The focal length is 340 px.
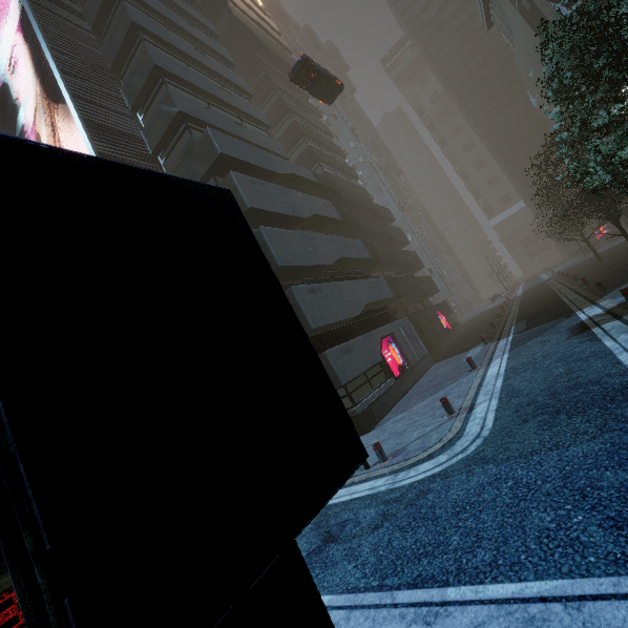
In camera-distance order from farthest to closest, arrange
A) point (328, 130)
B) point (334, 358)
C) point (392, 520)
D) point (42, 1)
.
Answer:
point (328, 130), point (42, 1), point (334, 358), point (392, 520)

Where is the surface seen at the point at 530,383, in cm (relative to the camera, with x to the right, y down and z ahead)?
(576, 184, 888)

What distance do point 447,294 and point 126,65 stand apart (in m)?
44.1

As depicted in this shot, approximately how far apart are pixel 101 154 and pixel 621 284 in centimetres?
2415

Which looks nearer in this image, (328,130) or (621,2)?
(621,2)

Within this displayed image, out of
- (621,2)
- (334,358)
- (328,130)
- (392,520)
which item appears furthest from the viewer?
(328,130)

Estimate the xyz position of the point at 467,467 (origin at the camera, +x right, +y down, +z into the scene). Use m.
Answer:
(2.89, 2.88, 6.31)

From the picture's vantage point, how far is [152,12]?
779 inches

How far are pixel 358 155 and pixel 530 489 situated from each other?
5635 cm

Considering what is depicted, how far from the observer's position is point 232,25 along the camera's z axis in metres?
30.3

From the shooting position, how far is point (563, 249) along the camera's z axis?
63170mm

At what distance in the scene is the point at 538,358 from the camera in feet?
35.3

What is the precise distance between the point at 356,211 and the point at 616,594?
2960 cm

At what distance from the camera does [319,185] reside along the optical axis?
898 inches

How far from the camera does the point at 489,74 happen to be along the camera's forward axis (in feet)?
197

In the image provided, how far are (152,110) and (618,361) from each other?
22.1 meters

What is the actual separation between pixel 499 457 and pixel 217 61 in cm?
2898

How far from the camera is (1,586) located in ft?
11.0

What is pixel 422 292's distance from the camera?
30.1 metres

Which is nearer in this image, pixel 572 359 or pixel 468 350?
pixel 572 359

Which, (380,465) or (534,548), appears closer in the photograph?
(534,548)

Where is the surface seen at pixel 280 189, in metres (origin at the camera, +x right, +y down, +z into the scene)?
(-1.73, -6.59, 17.67)

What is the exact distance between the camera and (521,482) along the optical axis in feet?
16.5
